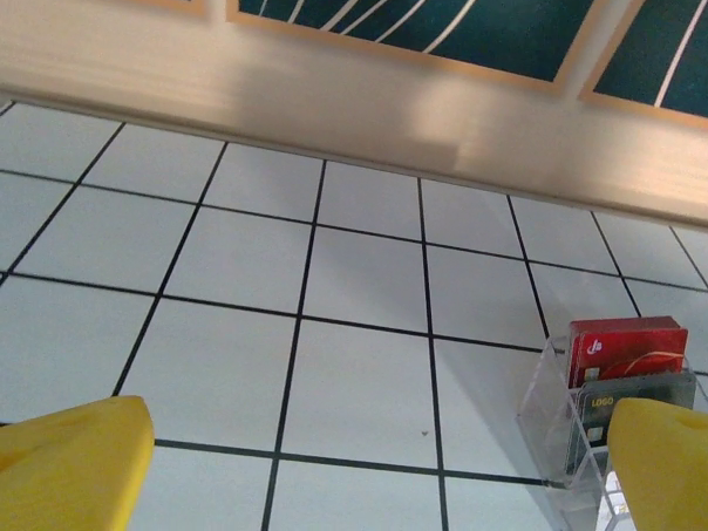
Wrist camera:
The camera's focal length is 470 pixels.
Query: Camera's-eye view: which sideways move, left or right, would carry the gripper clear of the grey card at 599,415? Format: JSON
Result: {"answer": "left"}
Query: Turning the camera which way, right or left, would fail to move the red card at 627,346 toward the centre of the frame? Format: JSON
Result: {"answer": "left"}
